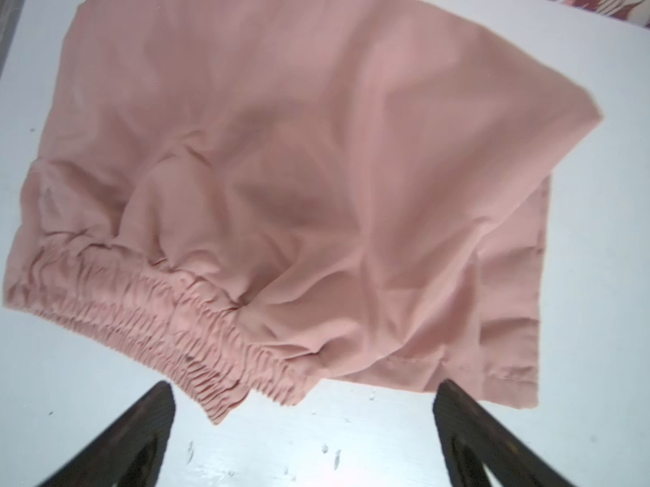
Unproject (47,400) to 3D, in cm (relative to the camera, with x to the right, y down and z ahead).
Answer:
(-18.2, 9.6, 16.7)

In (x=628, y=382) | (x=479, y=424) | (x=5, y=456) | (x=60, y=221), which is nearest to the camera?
(x=479, y=424)

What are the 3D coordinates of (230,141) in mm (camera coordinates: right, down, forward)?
(-62, -63, 173)

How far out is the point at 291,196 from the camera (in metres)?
0.165

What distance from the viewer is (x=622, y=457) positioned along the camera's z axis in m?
0.225

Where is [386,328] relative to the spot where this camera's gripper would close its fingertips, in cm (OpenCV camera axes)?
(4.3, -0.4, 6.5)

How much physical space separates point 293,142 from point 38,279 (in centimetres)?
15.1

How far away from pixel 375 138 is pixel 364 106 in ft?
0.067

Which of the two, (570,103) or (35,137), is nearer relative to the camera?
(570,103)

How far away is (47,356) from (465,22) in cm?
34.2

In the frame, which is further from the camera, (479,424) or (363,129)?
(363,129)

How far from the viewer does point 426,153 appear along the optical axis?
0.172 meters

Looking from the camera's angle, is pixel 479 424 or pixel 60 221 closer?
pixel 479 424

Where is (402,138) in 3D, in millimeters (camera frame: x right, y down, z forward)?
(48, -62, 176)

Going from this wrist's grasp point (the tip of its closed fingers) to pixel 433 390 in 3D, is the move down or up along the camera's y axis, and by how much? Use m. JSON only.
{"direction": "down", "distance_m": 0.038}

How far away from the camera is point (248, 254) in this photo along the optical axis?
0.524 ft

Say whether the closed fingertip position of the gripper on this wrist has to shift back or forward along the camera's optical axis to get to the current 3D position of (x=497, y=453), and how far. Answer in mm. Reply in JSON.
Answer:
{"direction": "back", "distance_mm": 23}

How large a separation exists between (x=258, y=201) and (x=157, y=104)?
83mm

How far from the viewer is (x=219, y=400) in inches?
6.23

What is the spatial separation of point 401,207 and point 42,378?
0.833 ft

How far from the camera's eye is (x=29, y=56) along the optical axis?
17.6 centimetres

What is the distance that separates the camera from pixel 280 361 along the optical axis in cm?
14.9

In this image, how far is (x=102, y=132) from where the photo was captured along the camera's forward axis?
14.2 cm

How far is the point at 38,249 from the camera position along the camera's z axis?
0.428ft

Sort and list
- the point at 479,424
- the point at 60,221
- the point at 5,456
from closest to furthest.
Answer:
the point at 479,424
the point at 60,221
the point at 5,456

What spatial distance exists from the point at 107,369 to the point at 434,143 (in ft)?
0.823

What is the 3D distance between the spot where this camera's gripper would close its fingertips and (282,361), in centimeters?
5.7
